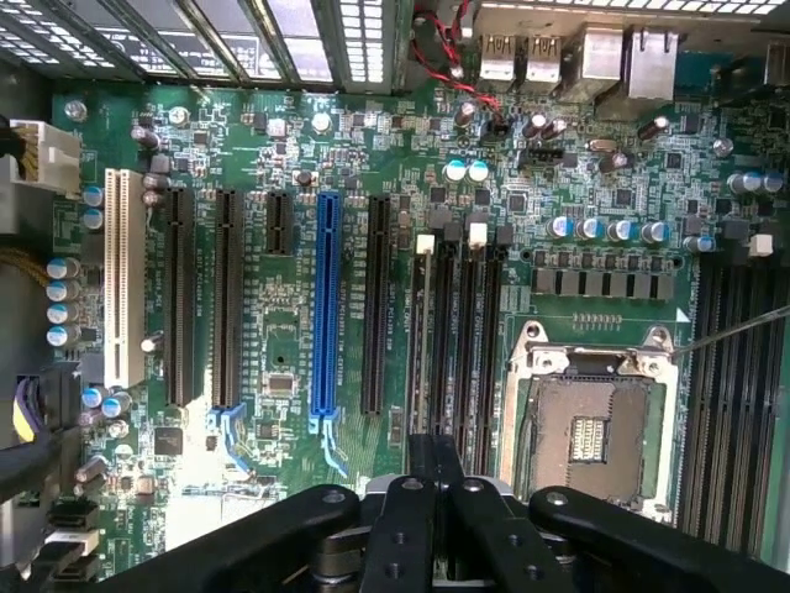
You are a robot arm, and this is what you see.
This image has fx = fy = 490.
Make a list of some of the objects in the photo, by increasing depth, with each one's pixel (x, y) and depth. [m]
white expansion slot: [125, 211]; 0.186 m
cylindrical capacitor: [465, 113]; 0.190 m
cylindrical capacitor: [147, 138]; 0.190 m
cylindrical capacitor: [535, 124]; 0.191 m
cylindrical capacitor: [557, 126]; 0.191 m
cylindrical capacitor: [659, 124]; 0.191 m
black expansion slot: [179, 242]; 0.191 m
cylindrical capacitor: [58, 267]; 0.193 m
cylindrical capacitor: [63, 290]; 0.193 m
black expansion slot: [230, 214]; 0.194 m
cylindrical capacitor: [61, 335]; 0.194 m
cylindrical capacitor: [612, 162]; 0.194 m
black expansion slot: [379, 208]; 0.195 m
cylindrical capacitor: [93, 397]; 0.197 m
cylindrical capacitor: [559, 226]; 0.198 m
cylindrical capacitor: [617, 231]; 0.199 m
cylindrical capacitor: [658, 231]; 0.199 m
cylindrical capacitor: [700, 243]; 0.200 m
cylindrical capacitor: [747, 182]; 0.201 m
cylindrical capacitor: [96, 466]; 0.202 m

